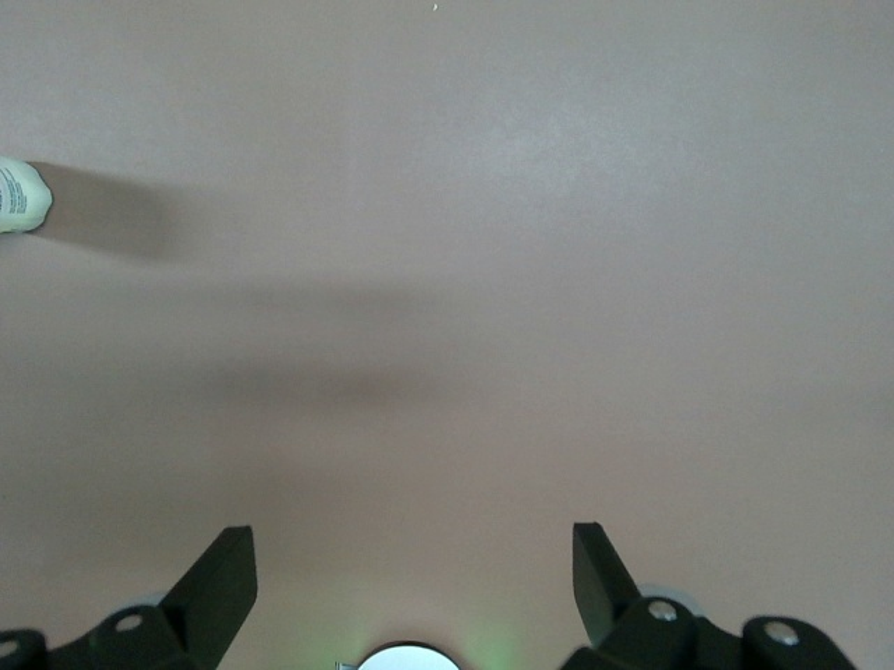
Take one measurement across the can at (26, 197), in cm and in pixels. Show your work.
Real span ≈ 6.6 cm
Edge pixels: (26, 162), (26, 232)
Apparent span = 232 - 162 = 70 px
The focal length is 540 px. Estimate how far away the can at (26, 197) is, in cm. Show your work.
Distance = focal length × real span / apparent span = 540 × 6.6 / 70 = 50.9 cm
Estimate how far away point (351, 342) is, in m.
0.574
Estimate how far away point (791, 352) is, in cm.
57.6
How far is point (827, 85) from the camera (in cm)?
51.7
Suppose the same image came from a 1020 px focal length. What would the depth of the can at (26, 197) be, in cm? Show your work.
Distance = focal length × real span / apparent span = 1020 × 6.6 / 70 = 96.2 cm
